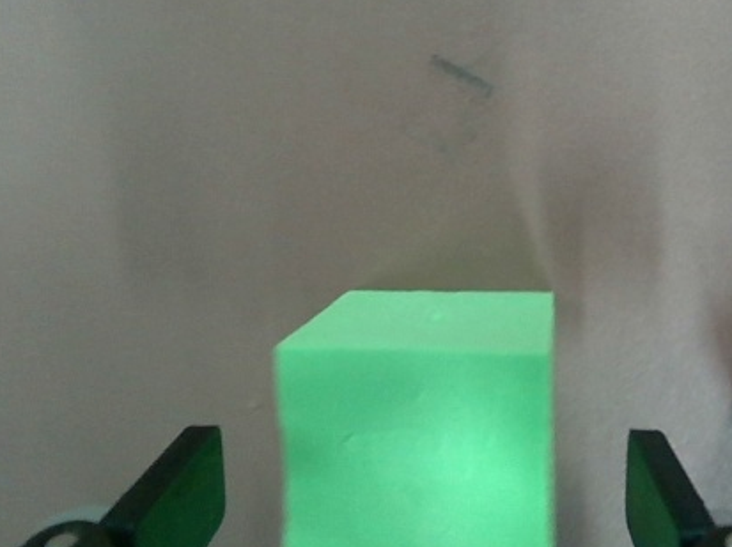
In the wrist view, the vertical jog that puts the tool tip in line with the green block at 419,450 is 0.011 m up.
